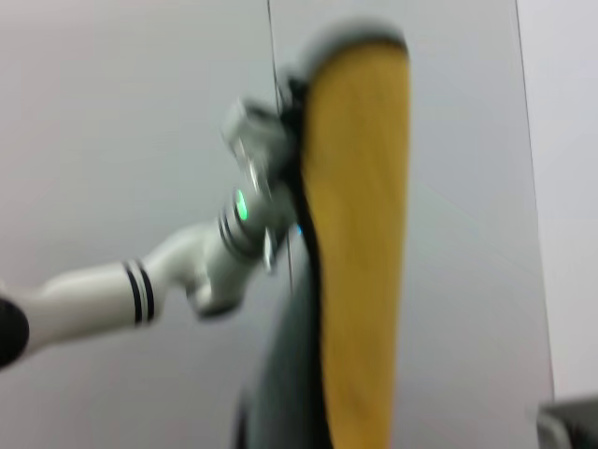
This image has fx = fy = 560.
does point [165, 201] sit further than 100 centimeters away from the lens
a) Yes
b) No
b
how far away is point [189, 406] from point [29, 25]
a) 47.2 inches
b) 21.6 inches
b
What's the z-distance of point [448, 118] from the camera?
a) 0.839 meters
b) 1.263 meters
a
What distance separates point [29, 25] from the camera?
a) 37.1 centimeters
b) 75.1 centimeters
b
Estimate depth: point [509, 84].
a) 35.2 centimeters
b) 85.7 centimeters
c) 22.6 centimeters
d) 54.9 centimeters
b
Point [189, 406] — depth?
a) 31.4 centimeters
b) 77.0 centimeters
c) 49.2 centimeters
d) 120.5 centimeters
b
